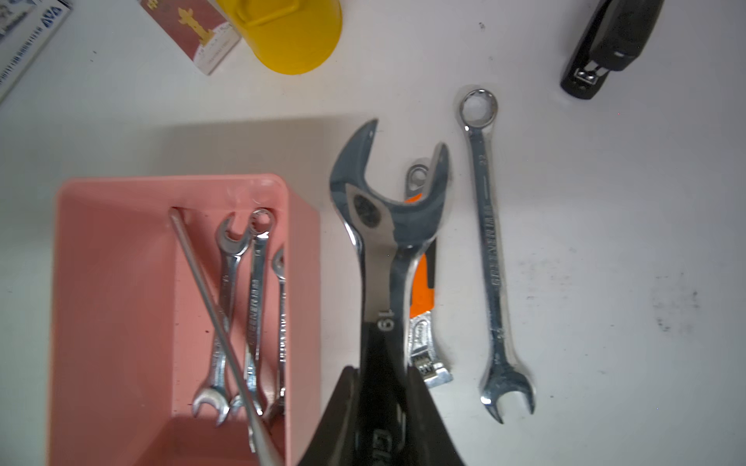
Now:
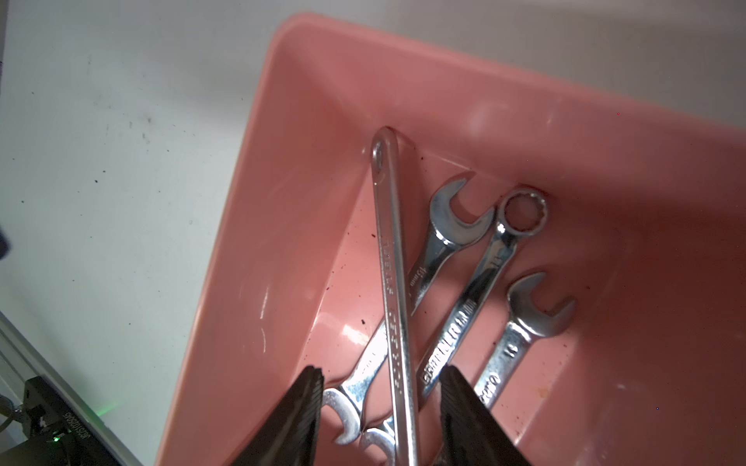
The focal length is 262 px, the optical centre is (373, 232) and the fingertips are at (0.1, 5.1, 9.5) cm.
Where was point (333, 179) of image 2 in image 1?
[145, 250]
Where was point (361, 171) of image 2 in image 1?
[170, 237]
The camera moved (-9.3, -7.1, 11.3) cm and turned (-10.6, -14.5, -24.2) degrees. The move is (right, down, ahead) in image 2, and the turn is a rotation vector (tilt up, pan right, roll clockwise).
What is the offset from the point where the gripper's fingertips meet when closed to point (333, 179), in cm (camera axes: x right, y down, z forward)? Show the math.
Match in image 1: (145, 250)
Lens distortion: small
Corrected for the turn = (145, 250) rotated by (10.6, 14.5, 24.2) degrees = (255, 133)
Shift in x = 255 − 333 = -78 px
Pixels from centre = 255 − 373 = -118 px
Depth = (focal length × move right − pixels from centre × move ahead) ÷ shift = (262 × (-9.3) − (-118) × 11.3) ÷ (-78) = (-2436.6 − (-1333.4)) ÷ (-78) = -1103.2 ÷ (-78) = 14.1 cm
Right of the camera ≈ -2.1 cm
Down from the camera ≈ -2.7 cm
From the fingertips = (right, down, depth) − fingertips = (-2.1, -2.7, 14.1) − (0.1, 5.1, 9.5) = (-2.2, -7.8, 4.6) cm
Between the fingers? no
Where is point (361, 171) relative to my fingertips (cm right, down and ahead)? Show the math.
Match in image 1: (170, 237)
Lens distortion: small
Corrected for the turn = (170, 237) rotated by (10.6, 14.5, 24.2) degrees = (276, 129)
Shift in x = 276 − 361 = -85 px
Pixels from centre = 276 − 373 = -97 px
Depth = (focal length × move right − pixels from centre × move ahead) ÷ shift = (262 × (-9.3) − (-97) × 11.3) ÷ (-85) = (-2436.6 − (-1096.1)) ÷ (-85) = -1340.5 ÷ (-85) = 15.8 cm
Right of the camera ≈ -0.7 cm
Down from the camera ≈ -3.4 cm
From the fingertips = (right, down, depth) − fingertips = (-0.7, -3.4, 15.8) − (0.1, 5.1, 9.5) = (-0.8, -8.5, 6.3) cm
Between the fingers? no
